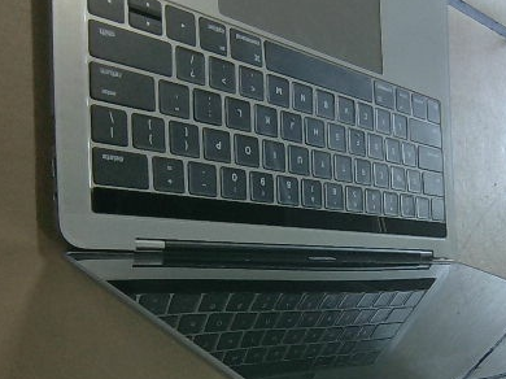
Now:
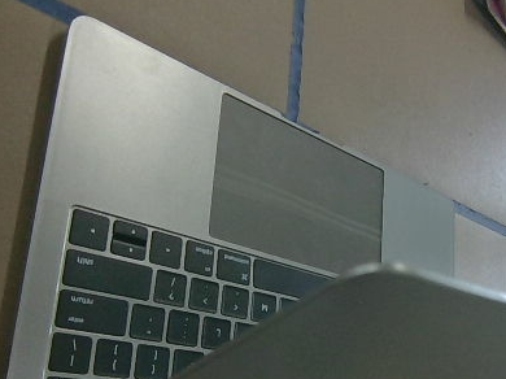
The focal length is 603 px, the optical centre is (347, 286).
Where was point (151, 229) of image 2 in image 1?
[163, 2]
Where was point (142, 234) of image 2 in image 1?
[155, 7]
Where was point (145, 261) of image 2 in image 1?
[164, 36]
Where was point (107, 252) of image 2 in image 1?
[126, 24]
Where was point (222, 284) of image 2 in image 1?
[237, 65]
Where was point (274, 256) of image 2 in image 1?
[282, 38]
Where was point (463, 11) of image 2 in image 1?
out of view
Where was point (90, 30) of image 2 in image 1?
out of view
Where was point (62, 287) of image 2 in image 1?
[90, 59]
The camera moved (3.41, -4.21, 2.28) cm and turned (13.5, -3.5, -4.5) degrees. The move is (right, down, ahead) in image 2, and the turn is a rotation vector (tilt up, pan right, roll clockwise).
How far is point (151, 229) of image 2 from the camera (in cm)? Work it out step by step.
Same point in image 1: (163, 2)
Lens distortion: small
With the camera's turn undone = (163, 2) rotated by (-13.5, 3.5, 4.5) degrees = (231, 153)
Disparity in x = 231 - 151 = 80 px
Pixels from centre = 231 - 347 = -116 px
Depth = (focal length * move right - pixels from centre * move ahead) / disparity = (603 * 3.41 - (-116) * 2.28) / 80 = (2056.23 - (-264.48)) / 80 = 2320.71 / 80 = 29.0 cm
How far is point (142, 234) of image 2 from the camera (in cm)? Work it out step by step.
Same point in image 1: (155, 7)
Lens distortion: small
With the camera's turn undone = (155, 7) rotated by (-13.5, 3.5, 4.5) degrees = (223, 157)
Disparity in x = 223 - 142 = 81 px
Pixels from centre = 223 - 347 = -124 px
Depth = (focal length * move right - pixels from centre * move ahead) / disparity = (603 * 3.41 - (-124) * 2.28) / 81 = (2056.23 - (-282.72)) / 81 = 2338.95 / 81 = 28.9 cm
